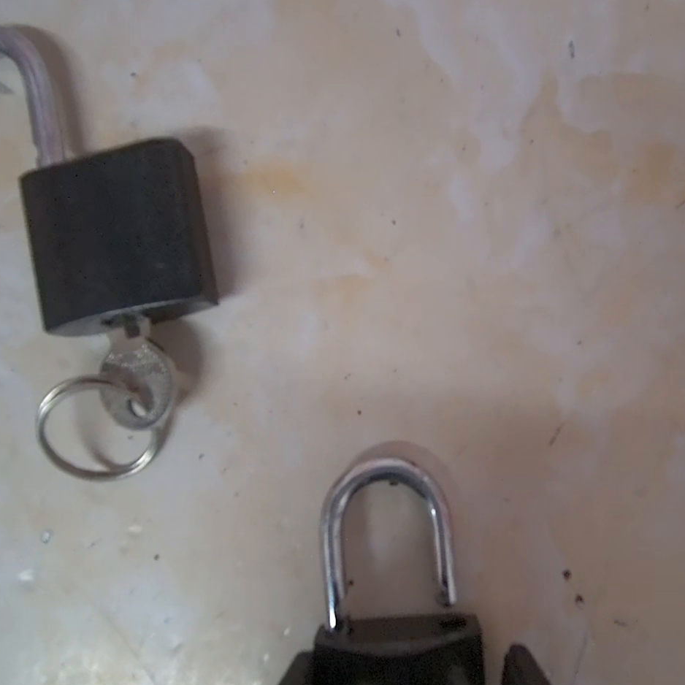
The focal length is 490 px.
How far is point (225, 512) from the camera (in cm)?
10.0
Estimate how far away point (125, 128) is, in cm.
10.0
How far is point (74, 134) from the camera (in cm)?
10.0
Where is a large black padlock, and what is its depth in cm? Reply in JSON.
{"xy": [395, 671], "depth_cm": 8.4}
